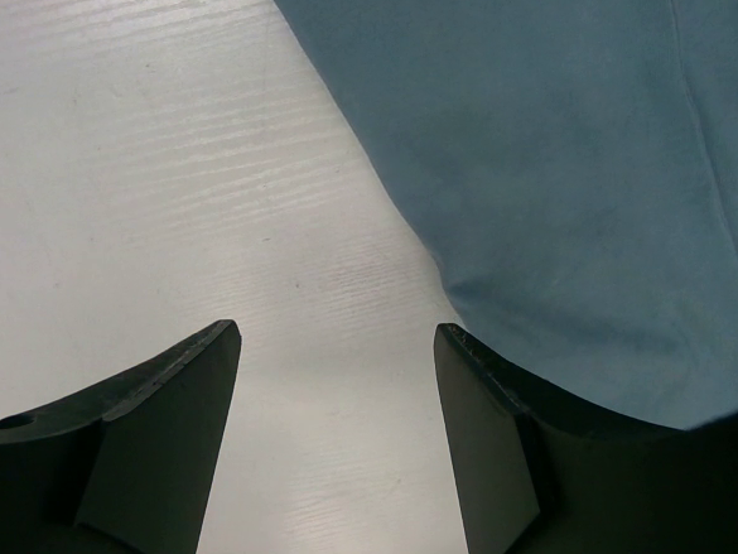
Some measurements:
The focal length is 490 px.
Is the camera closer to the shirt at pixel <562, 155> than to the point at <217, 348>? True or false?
false
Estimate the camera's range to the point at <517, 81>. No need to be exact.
That's 20 cm.
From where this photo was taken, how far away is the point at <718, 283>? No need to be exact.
The camera is 24 cm from the point at <718, 283>.
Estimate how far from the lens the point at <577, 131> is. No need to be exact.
Looks like 21 cm.
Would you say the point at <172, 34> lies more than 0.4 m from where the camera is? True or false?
false
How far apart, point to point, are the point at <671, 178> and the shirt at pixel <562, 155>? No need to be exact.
About 5 cm.
